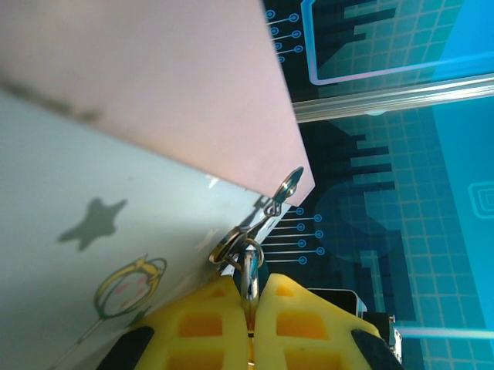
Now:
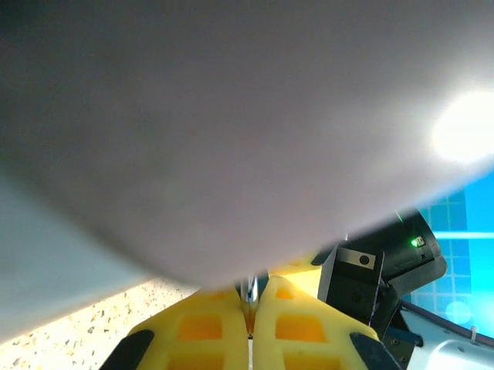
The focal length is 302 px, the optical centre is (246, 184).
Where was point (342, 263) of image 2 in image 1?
hidden
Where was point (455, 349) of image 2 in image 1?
out of view
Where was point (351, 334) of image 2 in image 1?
on the gripper
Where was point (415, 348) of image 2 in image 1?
out of view
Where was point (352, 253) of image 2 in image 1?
hidden
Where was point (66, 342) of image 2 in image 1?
out of view
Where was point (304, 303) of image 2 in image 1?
moved
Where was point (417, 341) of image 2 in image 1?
out of view
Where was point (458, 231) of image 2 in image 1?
[476, 329]
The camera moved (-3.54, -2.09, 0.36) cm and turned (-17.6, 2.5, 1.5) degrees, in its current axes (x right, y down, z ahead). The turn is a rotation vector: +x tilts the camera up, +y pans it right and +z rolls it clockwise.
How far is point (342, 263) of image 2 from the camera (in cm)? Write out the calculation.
Same point in image 1: hidden, so can't triangulate
Depth by eye ≈ 19.9 cm
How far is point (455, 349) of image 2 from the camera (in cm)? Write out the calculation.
Same point in image 1: out of view, so can't triangulate
Depth by eye ≈ 25.7 cm
